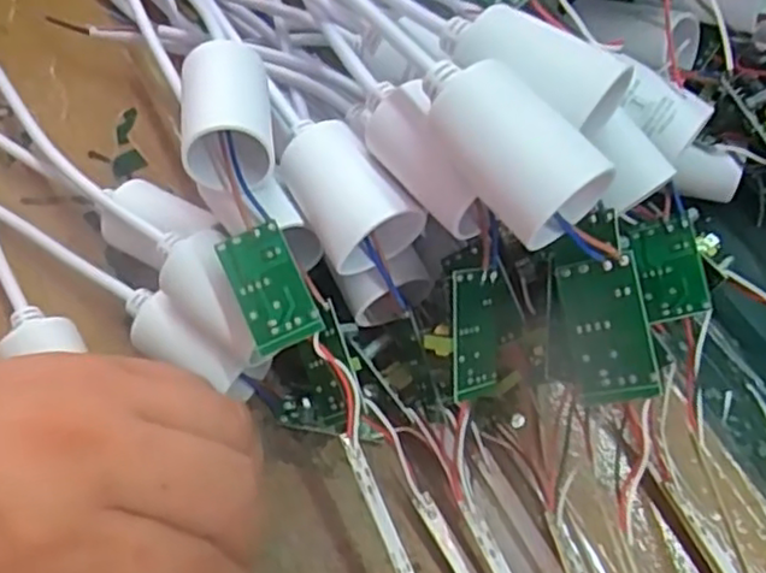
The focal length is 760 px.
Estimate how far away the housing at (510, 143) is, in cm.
19.4
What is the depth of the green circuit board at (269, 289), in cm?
22.8
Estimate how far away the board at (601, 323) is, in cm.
20.3
